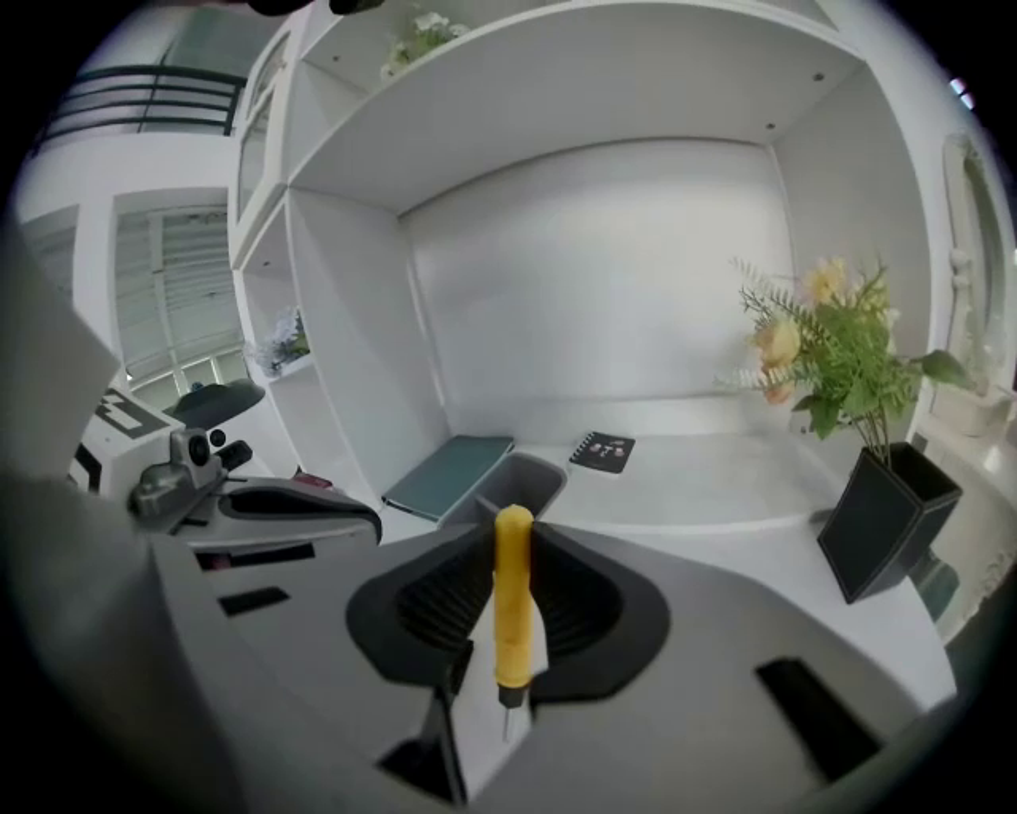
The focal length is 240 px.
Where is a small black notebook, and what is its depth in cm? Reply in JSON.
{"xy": [603, 453], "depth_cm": 35.4}
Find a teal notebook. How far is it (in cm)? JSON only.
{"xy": [448, 476], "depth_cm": 38.9}
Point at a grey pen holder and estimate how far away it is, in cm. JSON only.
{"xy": [517, 482], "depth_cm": 28.4}
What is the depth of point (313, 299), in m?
0.256
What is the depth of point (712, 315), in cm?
30.4
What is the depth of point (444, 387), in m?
0.522
